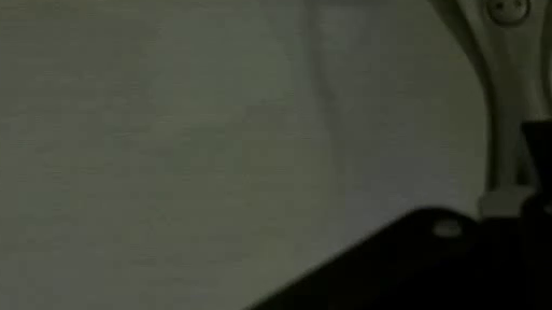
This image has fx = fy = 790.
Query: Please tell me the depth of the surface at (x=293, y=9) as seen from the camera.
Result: About 32.8 cm
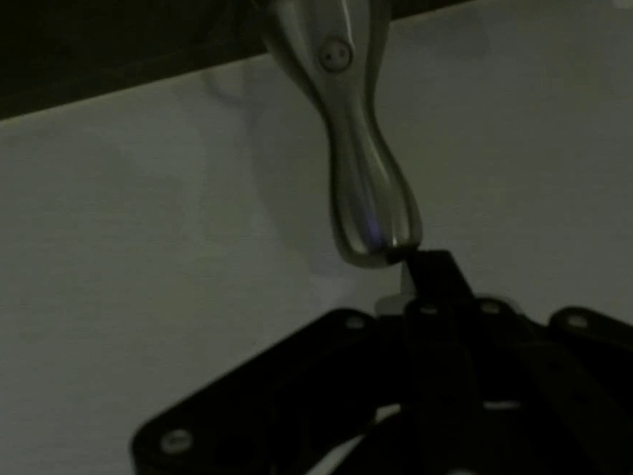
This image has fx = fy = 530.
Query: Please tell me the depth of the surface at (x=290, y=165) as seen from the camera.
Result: About 30.3 cm
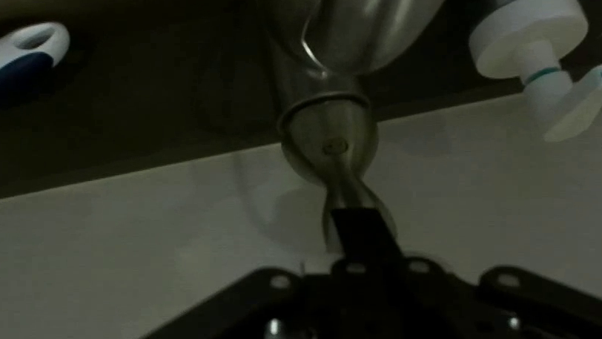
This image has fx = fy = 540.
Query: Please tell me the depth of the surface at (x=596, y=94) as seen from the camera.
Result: About 26.2 cm
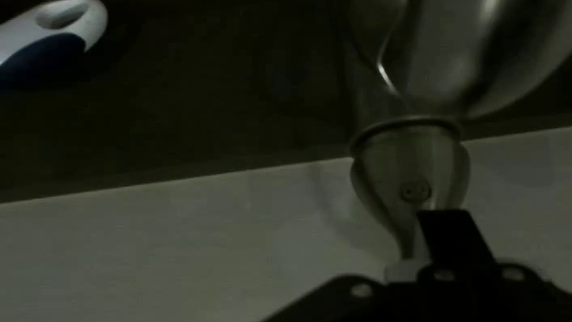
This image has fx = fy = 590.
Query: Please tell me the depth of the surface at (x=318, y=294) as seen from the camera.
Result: About 11.8 cm
